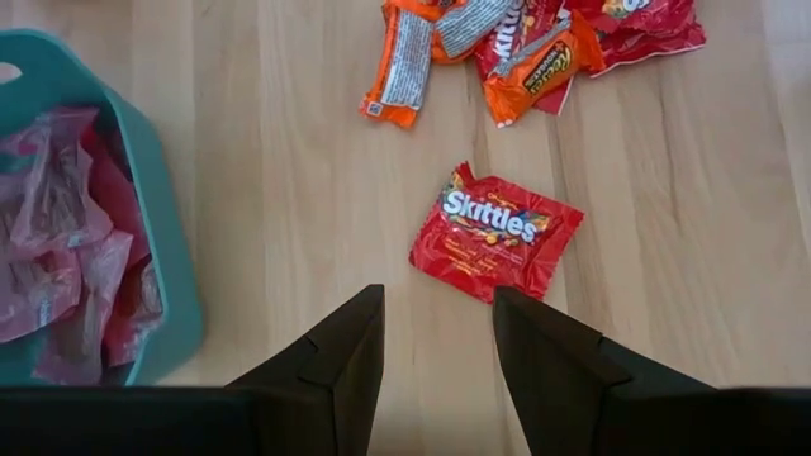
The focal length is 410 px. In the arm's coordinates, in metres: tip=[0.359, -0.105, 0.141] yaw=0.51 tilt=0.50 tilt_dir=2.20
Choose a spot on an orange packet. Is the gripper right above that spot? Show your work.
Orange packet: at (564, 51)
Going straight down, the gripper lands at: (442, 298)
Gap right in the image ≈ 0.074 m
Gap up in the image ≈ 0.145 m
Image right, in the arm's axes = (cos(yaw), sin(yaw)) = (cos(0.51), sin(0.51)) = (0.873, 0.488)
Image up, in the arm's axes = (-sin(yaw), cos(yaw)) = (-0.488, 0.873)
Move = gap right × image right + gap up × image up = 0.074 × (0.873, 0.488) + 0.145 × (-0.488, 0.873) = (-0.006, 0.163) m
Goal = tip + move = (0.359, -0.105) + (-0.006, 0.163) = (0.353, 0.058) m
Length of the move = √((-0.006)² + 0.163²) = 0.163 m
Lined up (within 0.02 m)? 0.163 ≥ 0.02, so no
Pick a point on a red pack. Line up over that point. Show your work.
Red pack: at (497, 232)
Going straight down, the gripper lands at: (442, 298)
Gap right in the image ≈ 0.034 m
Gap up in the image ≈ 0.040 m
Image right, in the arm's axes = (cos(yaw), sin(yaw)) = (cos(0.51), sin(0.51)) = (0.873, 0.488)
Image up, in the arm's axes = (-sin(yaw), cos(yaw)) = (-0.488, 0.873)
Move = gap right × image right + gap up × image up = 0.034 × (0.873, 0.488) + 0.040 × (-0.488, 0.873) = (0.010, 0.052) m
Goal = tip + move = (0.359, -0.105) + (0.010, 0.052) = (0.369, -0.053) m
Length of the move = √(0.010² + 0.052²) = 0.053 m
Lined up before moving (within 0.02 m)? 0.053 ≥ 0.02, so no
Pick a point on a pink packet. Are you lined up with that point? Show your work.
Pink packet: at (69, 362)
Going straight down, the gripper lands at: (442, 298)
Gap right in the image ≈ -0.237 m
Gap up in the image ≈ -0.040 m
Image right, in the arm's axes = (cos(yaw), sin(yaw)) = (cos(0.51), sin(0.51)) = (0.873, 0.488)
Image up, in the arm's axes = (-sin(yaw), cos(yaw)) = (-0.488, 0.873)
Move = gap right × image right + gap up × image up = -0.237 × (0.873, 0.488) + (-0.040) × (-0.488, 0.873) = (-0.187, -0.151) m
Goal = tip + move = (0.359, -0.105) + (-0.187, -0.151) = (0.172, -0.256) m
Length of the move = √((-0.187)² + (-0.151)²) = 0.240 m
Lined up (within 0.02 m)? 0.240 ≥ 0.02, so no
